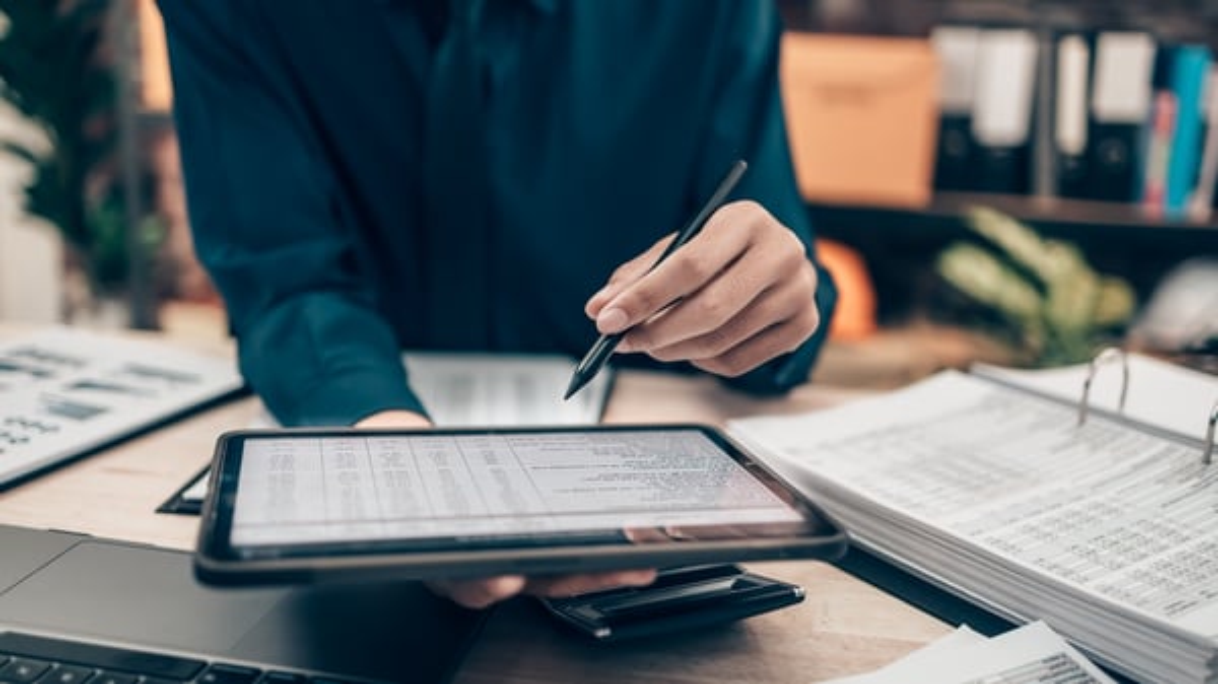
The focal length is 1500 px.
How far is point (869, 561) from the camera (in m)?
0.665
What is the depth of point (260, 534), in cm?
53.4
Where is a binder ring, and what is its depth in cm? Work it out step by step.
Position in the image: (1093, 374)
Edges: (1078, 425), (1123, 350)
Apparent span = √((1123 - 1078)² + (425 - 350)²) = 87 px
Physical span ≈ 4.4 cm
Depth = focal length · physical span / apparent span = 1500 · 4.4 / 87 = 75.9 cm
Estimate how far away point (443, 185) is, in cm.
98.0
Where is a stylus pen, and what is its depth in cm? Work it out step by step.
Position in the image: (672, 246)
Edges: (563, 398), (743, 161)
Apparent span = √((743 - 563)² + (398 - 161)²) = 298 px
Physical span ≈ 13.4 cm
Depth = focal length · physical span / apparent span = 1500 · 13.4 / 298 = 67.4 cm
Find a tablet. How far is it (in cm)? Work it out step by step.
Position in the image: (494, 504)
Edges: (208, 504), (810, 504)
Apparent span = 810 - 208 = 602 px
Physical span ≈ 22.7 cm
Depth = focal length · physical span / apparent span = 1500 · 22.7 / 602 = 56.6 cm
